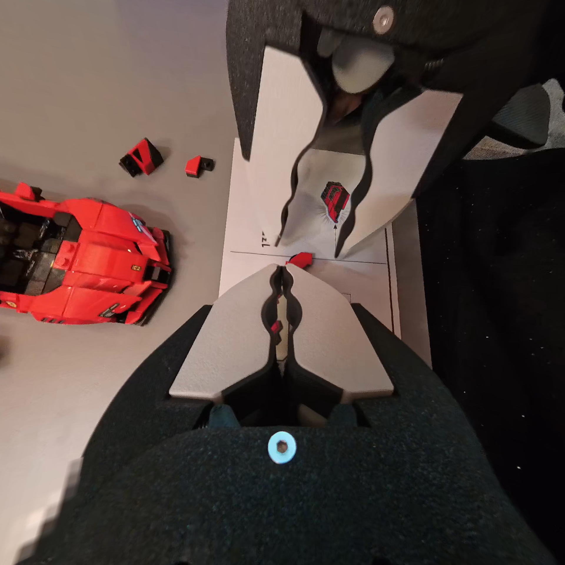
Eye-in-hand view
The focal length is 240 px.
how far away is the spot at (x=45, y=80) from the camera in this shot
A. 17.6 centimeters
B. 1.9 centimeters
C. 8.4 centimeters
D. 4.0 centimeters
A.
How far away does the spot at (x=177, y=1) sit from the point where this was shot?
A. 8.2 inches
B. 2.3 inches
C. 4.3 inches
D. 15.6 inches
A.
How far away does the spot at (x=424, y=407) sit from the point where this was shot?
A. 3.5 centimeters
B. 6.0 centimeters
B.
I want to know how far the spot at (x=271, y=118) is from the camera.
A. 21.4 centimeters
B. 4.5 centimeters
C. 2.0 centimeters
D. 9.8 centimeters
D.
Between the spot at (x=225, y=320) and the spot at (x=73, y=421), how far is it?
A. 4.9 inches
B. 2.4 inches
A.
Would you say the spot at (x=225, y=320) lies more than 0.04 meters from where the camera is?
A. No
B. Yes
B.
